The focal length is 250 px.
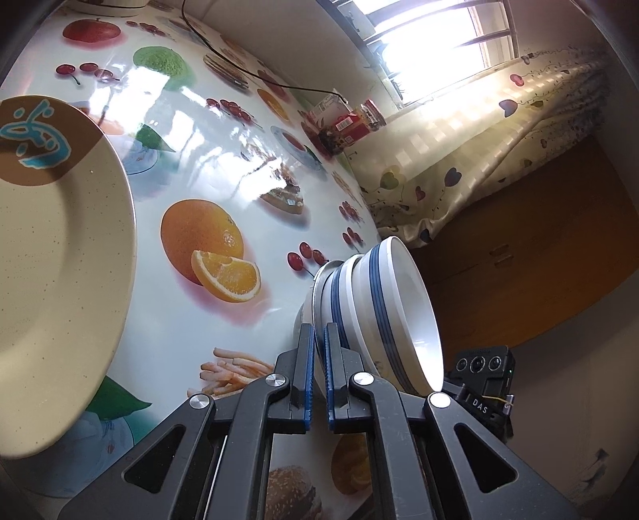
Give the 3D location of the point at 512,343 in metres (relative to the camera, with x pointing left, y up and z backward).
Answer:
(-0.804, -0.311, -0.738)

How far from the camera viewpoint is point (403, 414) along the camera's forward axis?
0.200 ft

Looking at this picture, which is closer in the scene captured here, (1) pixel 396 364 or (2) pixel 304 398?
(2) pixel 304 398

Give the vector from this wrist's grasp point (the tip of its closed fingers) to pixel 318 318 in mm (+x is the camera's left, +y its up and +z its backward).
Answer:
(-1, 7, -4)

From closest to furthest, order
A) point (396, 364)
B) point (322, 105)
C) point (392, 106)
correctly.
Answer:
1. point (396, 364)
2. point (322, 105)
3. point (392, 106)

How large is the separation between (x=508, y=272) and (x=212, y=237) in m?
1.091

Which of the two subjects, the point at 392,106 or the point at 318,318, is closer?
the point at 318,318

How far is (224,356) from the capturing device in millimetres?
127

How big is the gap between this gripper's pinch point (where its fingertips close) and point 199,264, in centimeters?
8.1

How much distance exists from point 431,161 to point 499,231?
580 mm

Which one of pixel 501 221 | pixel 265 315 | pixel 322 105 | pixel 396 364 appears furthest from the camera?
pixel 501 221

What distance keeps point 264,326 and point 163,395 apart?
0.085 metres

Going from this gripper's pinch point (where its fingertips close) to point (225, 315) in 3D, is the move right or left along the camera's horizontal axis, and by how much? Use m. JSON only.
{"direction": "left", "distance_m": 0.056}

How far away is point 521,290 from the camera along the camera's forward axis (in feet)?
2.459

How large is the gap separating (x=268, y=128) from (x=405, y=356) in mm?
311

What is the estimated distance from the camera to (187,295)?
12.2cm

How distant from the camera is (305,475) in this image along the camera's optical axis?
0.409 ft

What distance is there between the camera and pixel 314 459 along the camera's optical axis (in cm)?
13.8

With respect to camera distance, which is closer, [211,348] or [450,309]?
[211,348]

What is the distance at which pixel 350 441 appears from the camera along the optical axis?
0.577ft

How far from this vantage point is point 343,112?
1.449 ft

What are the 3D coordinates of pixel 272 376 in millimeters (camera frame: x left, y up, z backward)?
(16, -39, -81)

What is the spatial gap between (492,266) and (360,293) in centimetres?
103.2

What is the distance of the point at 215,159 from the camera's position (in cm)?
18.1

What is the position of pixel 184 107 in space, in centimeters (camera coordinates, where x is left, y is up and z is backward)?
(12.3, 14.9, -16.6)

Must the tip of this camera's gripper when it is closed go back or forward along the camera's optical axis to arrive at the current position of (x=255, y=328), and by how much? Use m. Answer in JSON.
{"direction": "forward", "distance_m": 0.023}

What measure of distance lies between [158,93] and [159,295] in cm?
18.3
